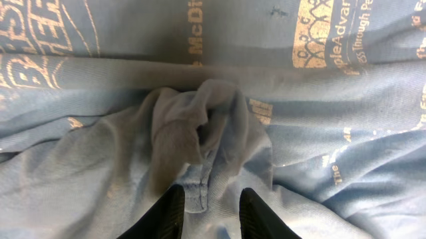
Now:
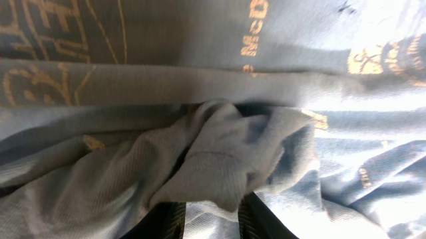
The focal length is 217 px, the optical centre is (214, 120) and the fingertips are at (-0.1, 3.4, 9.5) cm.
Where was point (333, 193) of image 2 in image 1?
[306, 190]
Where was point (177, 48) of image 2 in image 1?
[136, 48]
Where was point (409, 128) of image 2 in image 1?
[351, 116]
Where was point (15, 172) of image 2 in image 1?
[18, 140]
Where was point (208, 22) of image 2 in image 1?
[157, 28]
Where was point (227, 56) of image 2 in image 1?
[177, 54]
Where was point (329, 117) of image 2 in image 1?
[274, 105]
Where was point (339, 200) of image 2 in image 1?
[310, 196]
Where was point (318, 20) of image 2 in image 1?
[253, 23]
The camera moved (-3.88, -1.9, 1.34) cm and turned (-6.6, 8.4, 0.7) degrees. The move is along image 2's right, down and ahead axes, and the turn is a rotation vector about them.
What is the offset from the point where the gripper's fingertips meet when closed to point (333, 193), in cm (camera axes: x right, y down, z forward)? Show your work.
Match in image 1: (306, 190)
Lens distortion: small
Without the rotation = (306, 190) rotated by (6.6, -8.4, -0.7) degrees = (269, 160)
Disparity in x = 269 - 333 = -64 px
Pixels from centre = 269 - 214 = 55 px
Depth = (focal length * move right - pixels from centre * move ahead) / disparity = (217 * (-3.88) - 55 * 1.34) / (-64) = (-841.96 - 73.7) / (-64) = -915.66 / (-64) = 14.3 cm
Right of the camera = (x - centre x) * depth / focal length = (333 - 214) * 14.3 / 217 = 7.8 cm
Down from the camera = (y - centre y) * depth / focal length = (193 - 120) * 14.3 / 217 = 4.8 cm
Offset = (right, down, depth) - fingertips = (7.8, 4.8, 14.3) - (-0.1, 3.4, 9.5) = (7.9, 1.4, 4.8) cm
Would closing now pinch that exact spot? no
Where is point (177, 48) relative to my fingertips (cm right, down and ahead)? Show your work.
Match in image 1: (136, 48)
Lens distortion: small
Without the rotation = (136, 48) rotated by (6.6, -8.4, -0.7) degrees = (92, 14)
Disparity in x = 92 - 177 = -85 px
Pixels from centre = 92 - 214 = -122 px
Depth = (focal length * move right - pixels from centre * move ahead) / disparity = (217 * (-3.88) - (-122) * 1.34) / (-85) = (-841.96 - (-163.48)) / (-85) = -678.48 / (-85) = 8.0 cm
Right of the camera = (x - centre x) * depth / focal length = (177 - 214) * 8.0 / 217 = -1.4 cm
Down from the camera = (y - centre y) * depth / focal length = (48 - 120) * 8.0 / 217 = -2.7 cm
Offset = (right, down, depth) - fingertips = (-1.4, -2.7, 8.0) - (-0.1, 3.4, 9.5) = (-1.3, -6.1, -1.5) cm
Would closing now pinch that exact spot? no
